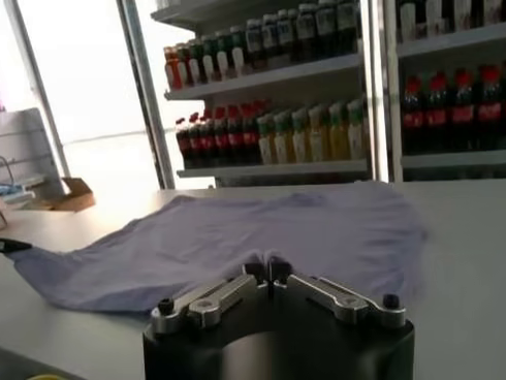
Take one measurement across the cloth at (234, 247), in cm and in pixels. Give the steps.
Real size ≈ 57.5 cm
Edge pixels: (12, 258), (423, 239)
Size in the image = sqrt((423 - 12)^2 + (258 - 239)^2) = 411 px
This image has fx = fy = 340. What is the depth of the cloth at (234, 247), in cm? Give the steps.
Distance = focal length * real size / size in the image = 340 * 57.5 / 411 = 47.6 cm
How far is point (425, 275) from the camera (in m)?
0.39
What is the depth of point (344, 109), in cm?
123.6
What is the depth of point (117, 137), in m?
2.71
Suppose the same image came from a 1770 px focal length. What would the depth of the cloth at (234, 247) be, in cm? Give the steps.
Distance = focal length * real size / size in the image = 1770 * 57.5 / 411 = 247.6 cm
